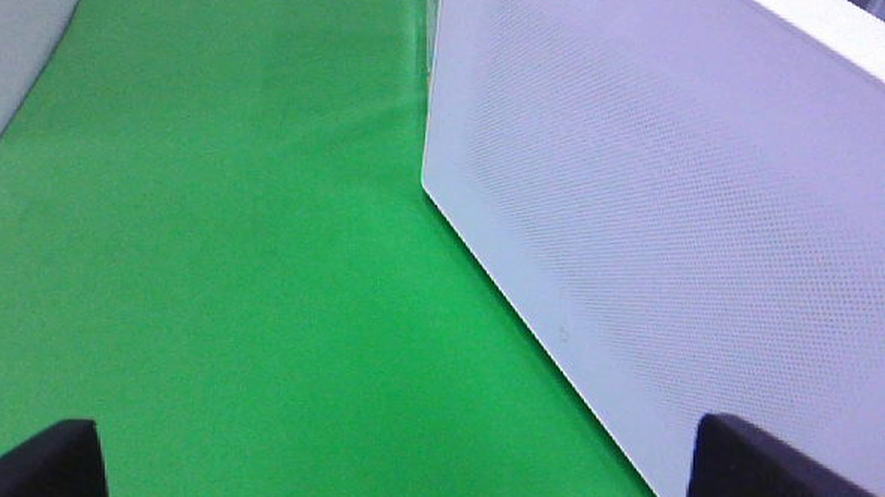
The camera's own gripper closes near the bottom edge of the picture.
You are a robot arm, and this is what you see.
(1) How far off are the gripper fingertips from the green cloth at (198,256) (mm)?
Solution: 402
